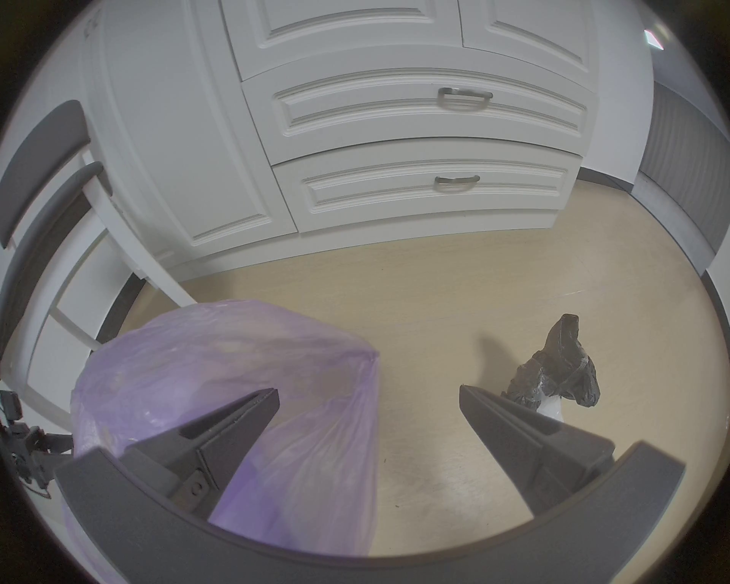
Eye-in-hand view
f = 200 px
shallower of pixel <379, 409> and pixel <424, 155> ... pixel <379, 409>
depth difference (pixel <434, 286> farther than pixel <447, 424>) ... 0.166 m
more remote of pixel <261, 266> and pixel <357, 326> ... pixel <261, 266>
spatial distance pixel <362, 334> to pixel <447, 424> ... 0.216 m
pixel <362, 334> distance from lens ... 0.376 m
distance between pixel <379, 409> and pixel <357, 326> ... 0.162 m
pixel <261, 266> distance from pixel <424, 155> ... 0.531 m
